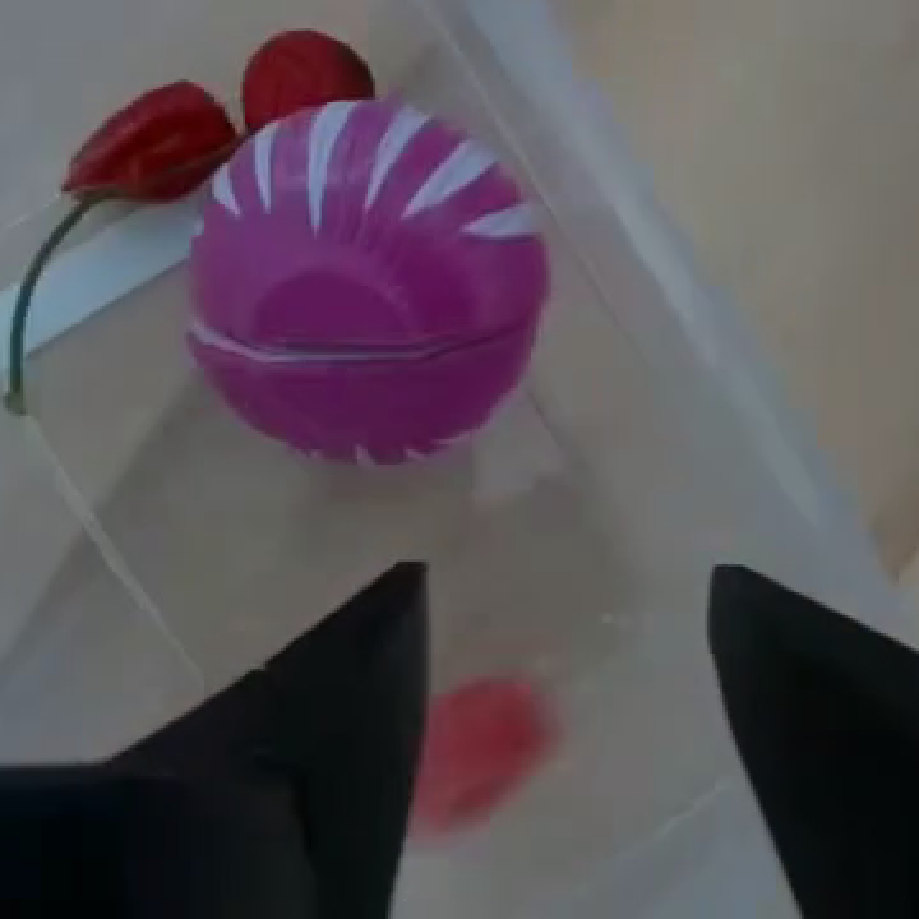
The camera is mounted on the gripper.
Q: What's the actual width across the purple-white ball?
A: About 0.049 m.
